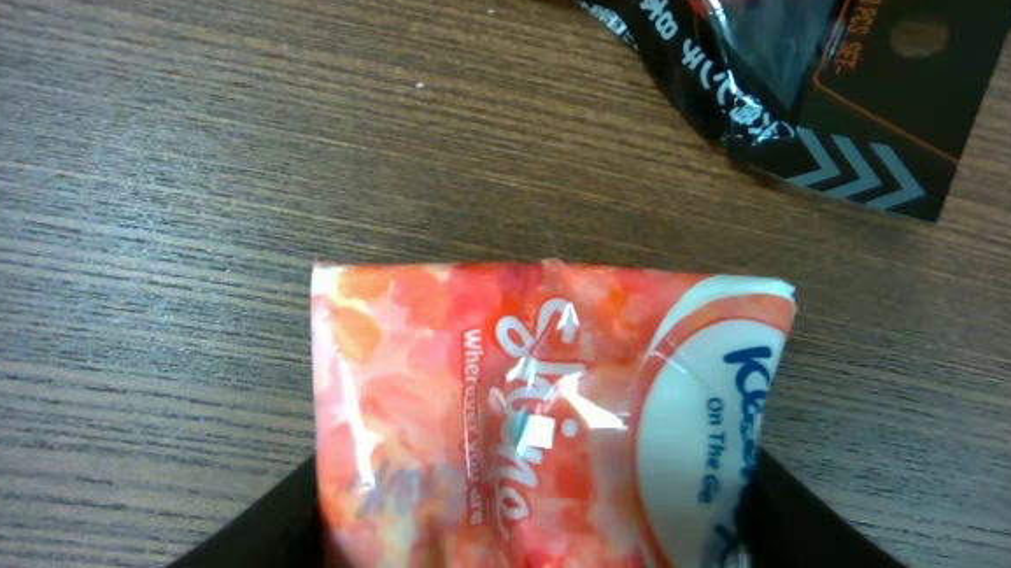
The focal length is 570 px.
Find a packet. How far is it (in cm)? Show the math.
Pixel: (544, 390)
Edge pixels: (316, 414), (761, 414)
Size in the image = 761 - 316 = 445 px
True size ≈ 5.5 cm
Depth = focal length · true size / size in the image = 570 · 5.5 / 445 = 7.0 cm
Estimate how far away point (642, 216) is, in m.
0.116
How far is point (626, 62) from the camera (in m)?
0.120
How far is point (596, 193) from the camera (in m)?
0.115
